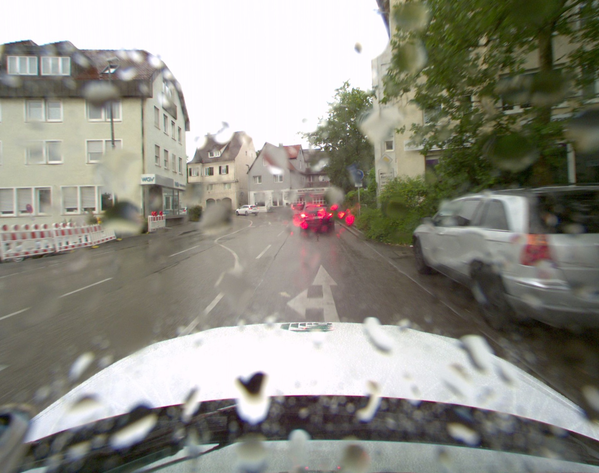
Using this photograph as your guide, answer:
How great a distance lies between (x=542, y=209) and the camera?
3.18 metres

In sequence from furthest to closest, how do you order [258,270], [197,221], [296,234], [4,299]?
[197,221]
[296,234]
[4,299]
[258,270]

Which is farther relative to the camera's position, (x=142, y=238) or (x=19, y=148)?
(x=19, y=148)

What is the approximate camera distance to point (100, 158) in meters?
25.1

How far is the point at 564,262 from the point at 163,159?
25.4 metres

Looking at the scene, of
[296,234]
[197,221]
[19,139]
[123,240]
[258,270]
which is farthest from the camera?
[197,221]

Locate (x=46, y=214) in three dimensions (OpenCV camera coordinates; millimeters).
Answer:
(-16624, -1490, 20963)

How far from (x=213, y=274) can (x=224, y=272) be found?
0.84 feet

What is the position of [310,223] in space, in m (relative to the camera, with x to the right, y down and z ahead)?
(0.50, -0.62, 15.22)

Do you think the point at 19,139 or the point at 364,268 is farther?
the point at 19,139

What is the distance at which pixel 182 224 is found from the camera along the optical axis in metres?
28.6

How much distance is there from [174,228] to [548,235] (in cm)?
2360

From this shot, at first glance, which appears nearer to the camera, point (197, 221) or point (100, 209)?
point (100, 209)

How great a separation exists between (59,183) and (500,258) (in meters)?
25.1

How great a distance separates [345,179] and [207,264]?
17127 millimetres

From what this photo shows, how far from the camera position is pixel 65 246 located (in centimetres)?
1341

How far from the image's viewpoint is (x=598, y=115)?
10483mm

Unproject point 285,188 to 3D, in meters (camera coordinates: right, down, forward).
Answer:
(-2.35, -7.80, 51.16)

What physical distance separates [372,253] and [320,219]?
20.1 ft

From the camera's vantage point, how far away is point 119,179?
20841 millimetres

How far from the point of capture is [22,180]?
20.5m

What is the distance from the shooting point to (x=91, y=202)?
21.1 metres

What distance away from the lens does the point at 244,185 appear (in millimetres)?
57795
